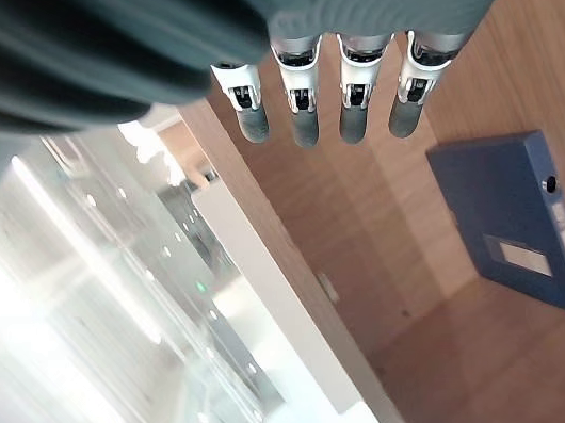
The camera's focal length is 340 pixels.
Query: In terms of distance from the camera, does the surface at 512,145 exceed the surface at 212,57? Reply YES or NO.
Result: YES
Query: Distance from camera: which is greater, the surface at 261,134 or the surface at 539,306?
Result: surface at 539,306
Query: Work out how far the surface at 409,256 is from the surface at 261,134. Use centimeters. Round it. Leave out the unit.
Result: 34
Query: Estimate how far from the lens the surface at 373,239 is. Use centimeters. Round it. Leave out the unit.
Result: 42
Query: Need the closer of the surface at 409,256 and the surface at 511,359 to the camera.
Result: surface at 511,359
